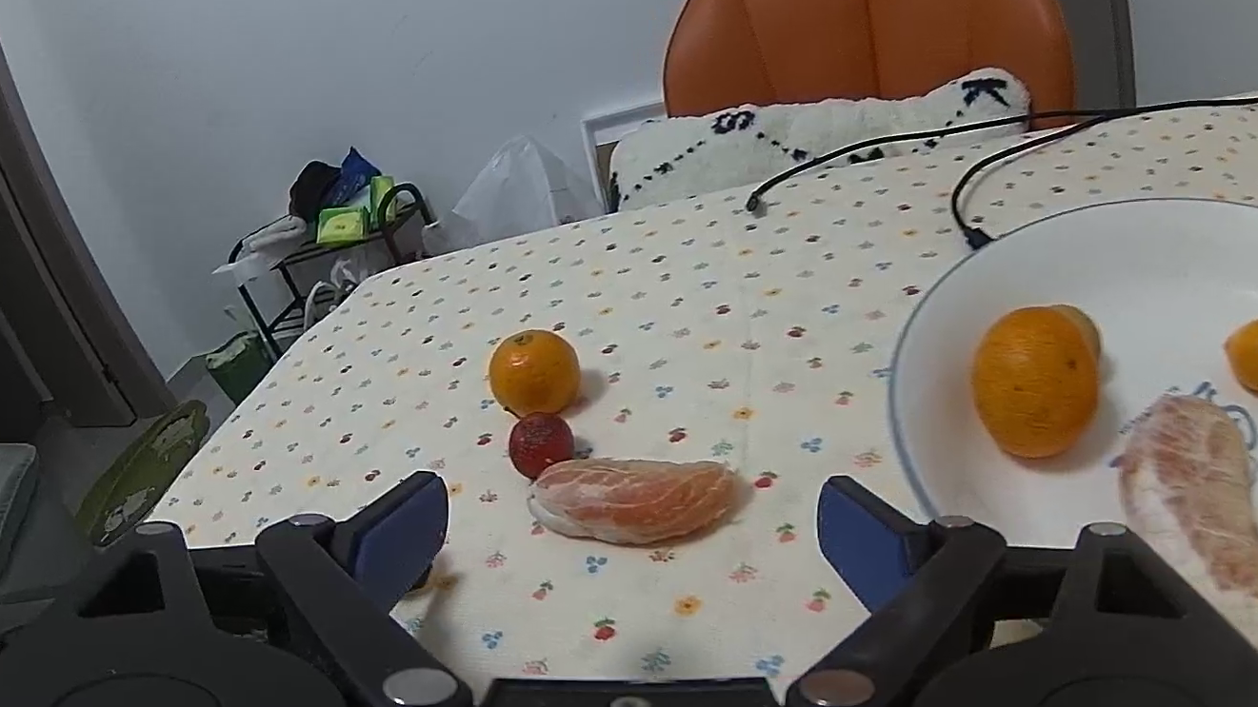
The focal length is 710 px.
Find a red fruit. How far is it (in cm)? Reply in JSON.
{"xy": [539, 439], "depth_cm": 25.7}
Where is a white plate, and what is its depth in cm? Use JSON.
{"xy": [1168, 280], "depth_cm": 20.9}
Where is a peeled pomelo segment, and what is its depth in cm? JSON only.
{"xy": [602, 499], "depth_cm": 21.4}
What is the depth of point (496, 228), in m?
1.587
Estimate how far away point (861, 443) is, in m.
0.227
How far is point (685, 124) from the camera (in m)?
0.773
